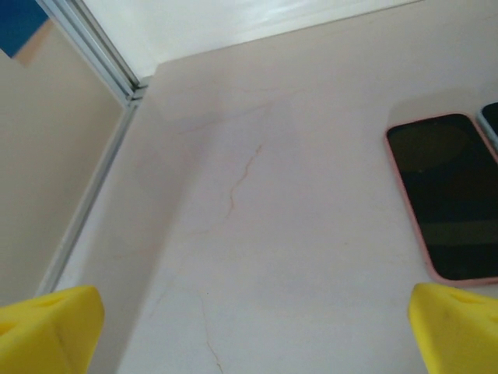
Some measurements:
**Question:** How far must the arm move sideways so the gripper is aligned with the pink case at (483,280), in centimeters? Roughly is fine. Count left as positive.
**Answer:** -15

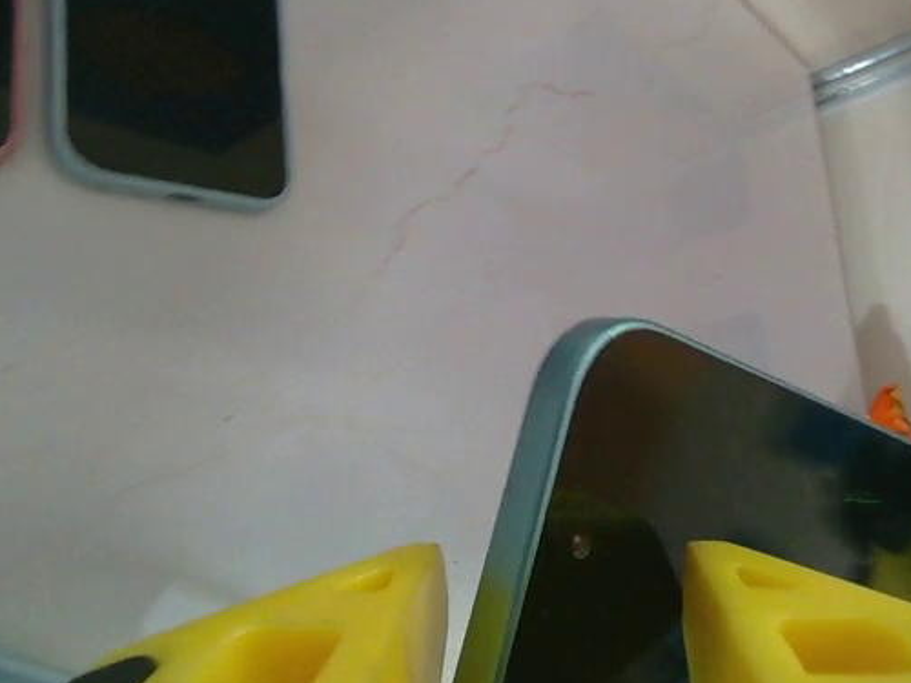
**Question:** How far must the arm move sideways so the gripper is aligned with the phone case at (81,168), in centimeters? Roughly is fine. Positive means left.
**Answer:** 14

